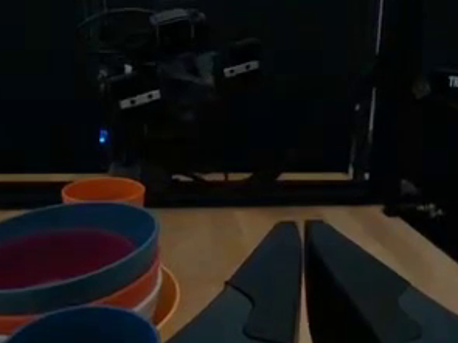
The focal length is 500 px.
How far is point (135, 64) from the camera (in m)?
0.573
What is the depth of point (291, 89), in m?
1.482
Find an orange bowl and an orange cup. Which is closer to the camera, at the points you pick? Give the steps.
Orange bowl: pixel (166, 304), depth ≈ 35.7 cm
Orange cup: pixel (101, 188), depth ≈ 48.9 cm
Compare the depths: 35.7 < 48.9
Closer: orange bowl
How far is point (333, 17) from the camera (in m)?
1.459
